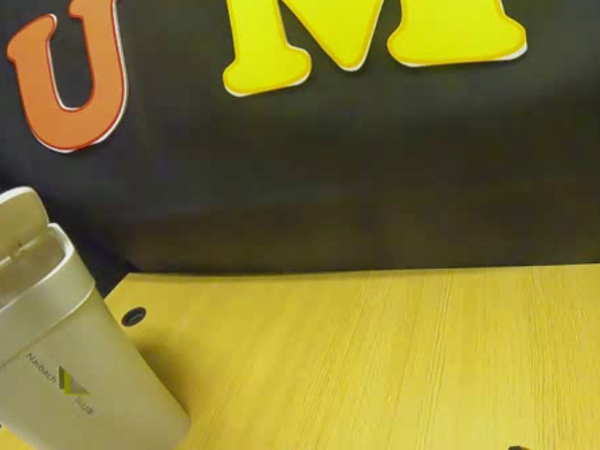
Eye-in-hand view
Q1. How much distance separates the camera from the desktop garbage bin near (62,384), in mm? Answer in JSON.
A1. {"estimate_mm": 368}

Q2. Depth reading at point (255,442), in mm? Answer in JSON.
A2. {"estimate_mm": 442}

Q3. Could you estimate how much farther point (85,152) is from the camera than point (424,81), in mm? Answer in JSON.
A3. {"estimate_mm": 235}

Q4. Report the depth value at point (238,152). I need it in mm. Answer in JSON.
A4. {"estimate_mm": 591}

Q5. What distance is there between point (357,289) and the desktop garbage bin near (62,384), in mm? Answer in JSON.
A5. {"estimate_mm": 456}

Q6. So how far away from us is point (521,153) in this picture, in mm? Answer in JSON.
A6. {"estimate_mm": 464}

